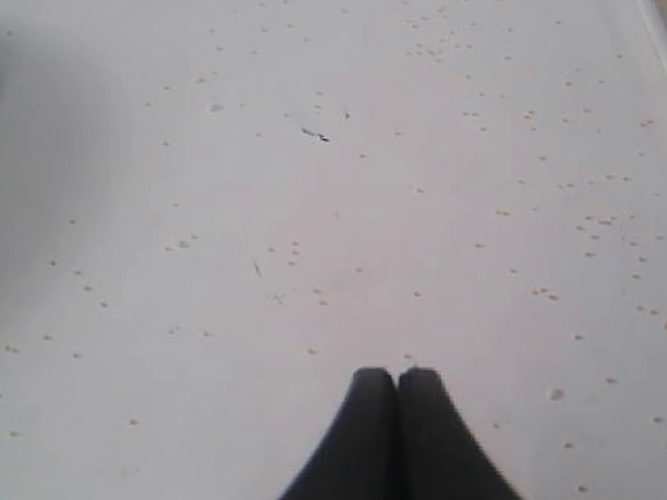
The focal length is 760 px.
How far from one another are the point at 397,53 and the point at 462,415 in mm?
178

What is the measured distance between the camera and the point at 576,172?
0.286 m

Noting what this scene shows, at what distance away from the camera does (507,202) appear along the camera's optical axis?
0.281 meters

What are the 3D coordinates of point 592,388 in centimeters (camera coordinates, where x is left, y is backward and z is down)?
(-8.0, -23.4, 4.3)

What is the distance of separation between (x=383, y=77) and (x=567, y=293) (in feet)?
0.438

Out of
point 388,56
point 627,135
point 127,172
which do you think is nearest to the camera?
point 627,135

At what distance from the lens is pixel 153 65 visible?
35.8cm

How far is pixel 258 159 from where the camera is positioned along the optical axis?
0.312 meters

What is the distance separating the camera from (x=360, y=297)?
26.5 centimetres

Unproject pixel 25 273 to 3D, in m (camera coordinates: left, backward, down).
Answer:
(0.113, -0.292, 0.009)

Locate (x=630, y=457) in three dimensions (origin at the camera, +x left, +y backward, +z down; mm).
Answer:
(-86, -219, 60)

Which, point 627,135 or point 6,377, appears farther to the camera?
point 627,135

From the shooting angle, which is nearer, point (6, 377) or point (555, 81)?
point (6, 377)

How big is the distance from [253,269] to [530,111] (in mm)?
131

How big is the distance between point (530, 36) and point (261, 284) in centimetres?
17.1

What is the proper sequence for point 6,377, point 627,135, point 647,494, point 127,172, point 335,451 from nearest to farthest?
point 335,451, point 647,494, point 6,377, point 627,135, point 127,172

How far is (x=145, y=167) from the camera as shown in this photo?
0.317 metres

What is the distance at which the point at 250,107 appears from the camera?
332mm

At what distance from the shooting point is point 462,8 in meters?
0.356

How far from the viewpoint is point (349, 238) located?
0.281 meters

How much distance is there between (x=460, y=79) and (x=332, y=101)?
0.057 meters

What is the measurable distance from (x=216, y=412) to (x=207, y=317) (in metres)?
0.036

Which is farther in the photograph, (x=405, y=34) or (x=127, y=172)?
(x=405, y=34)
